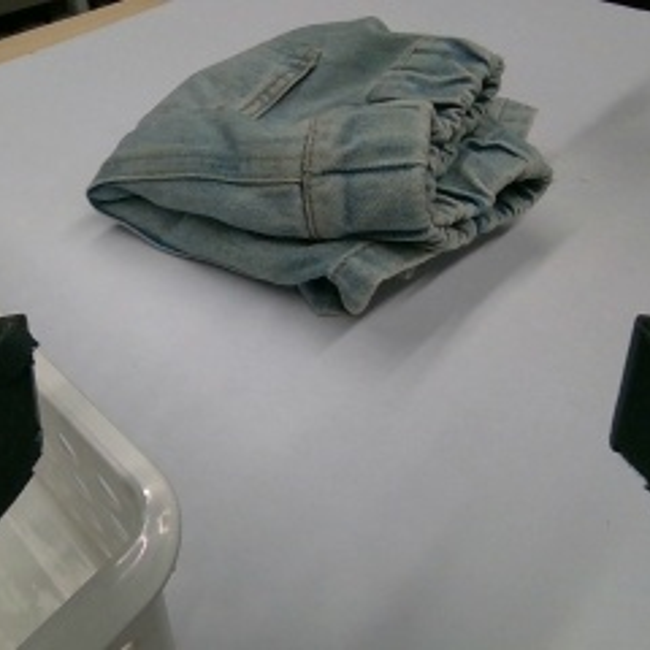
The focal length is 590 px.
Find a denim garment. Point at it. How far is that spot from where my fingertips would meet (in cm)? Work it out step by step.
Where the fingertips would meet: at (331, 364), depth ≈ 11.4 cm
Denim garment: at (318, 150), depth ≈ 21.9 cm
Ahead = object depth - fingertip depth = 21.9 - 11.4 = 10.5 cm
Right of the fingertips ≈ 0.4 cm
Down from the fingertips ≈ -7.3 cm
Straight-line distance = sqrt(ahead^2 + right^2 + down^2) = sqrt(10.5^2 + 0.4^2 + (-7.3)^2) = 12.8 cm
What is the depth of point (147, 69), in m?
0.421
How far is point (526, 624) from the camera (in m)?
0.166
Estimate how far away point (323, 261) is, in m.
0.229
